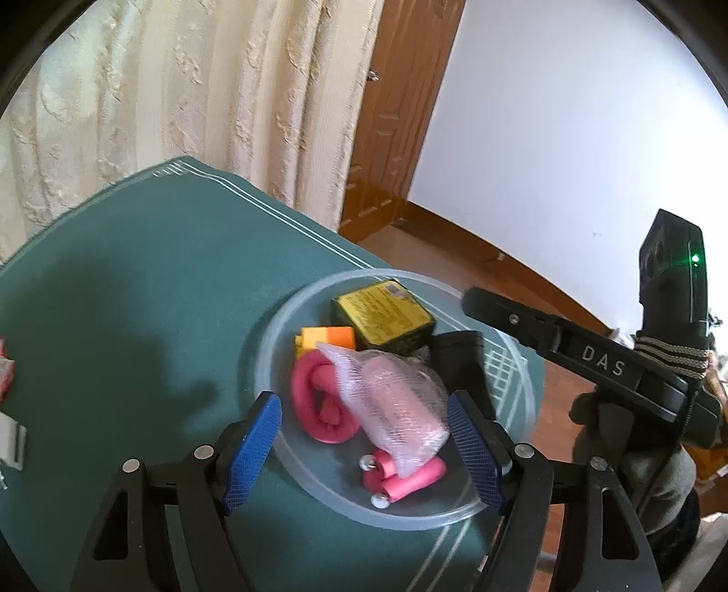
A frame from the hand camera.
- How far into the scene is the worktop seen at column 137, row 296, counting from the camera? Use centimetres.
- 22.0 centimetres, roughly.
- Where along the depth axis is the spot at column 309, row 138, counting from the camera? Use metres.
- 0.590 metres or so.
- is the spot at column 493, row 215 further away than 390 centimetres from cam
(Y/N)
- N
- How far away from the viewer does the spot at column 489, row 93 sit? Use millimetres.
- 1088 millimetres.
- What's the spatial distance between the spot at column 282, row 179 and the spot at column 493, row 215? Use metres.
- That's roughly 1.403 metres.
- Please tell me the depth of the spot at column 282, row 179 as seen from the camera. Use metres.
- 0.636 metres from the camera.
